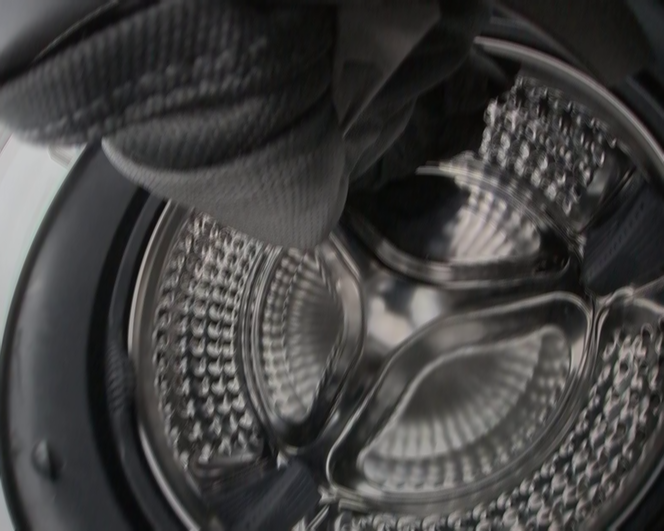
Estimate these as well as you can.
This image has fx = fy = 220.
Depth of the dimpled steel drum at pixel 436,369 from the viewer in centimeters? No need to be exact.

21 centimeters

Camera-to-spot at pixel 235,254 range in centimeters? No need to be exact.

32 centimeters

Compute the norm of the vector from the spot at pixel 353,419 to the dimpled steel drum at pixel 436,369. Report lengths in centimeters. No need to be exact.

11 centimeters

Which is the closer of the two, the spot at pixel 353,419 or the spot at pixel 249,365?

The spot at pixel 353,419

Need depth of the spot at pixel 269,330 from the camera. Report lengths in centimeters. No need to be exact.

34 centimeters

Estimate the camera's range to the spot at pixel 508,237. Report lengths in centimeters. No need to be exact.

24 centimeters

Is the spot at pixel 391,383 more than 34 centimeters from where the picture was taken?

No

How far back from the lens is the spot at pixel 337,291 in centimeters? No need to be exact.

29 centimeters

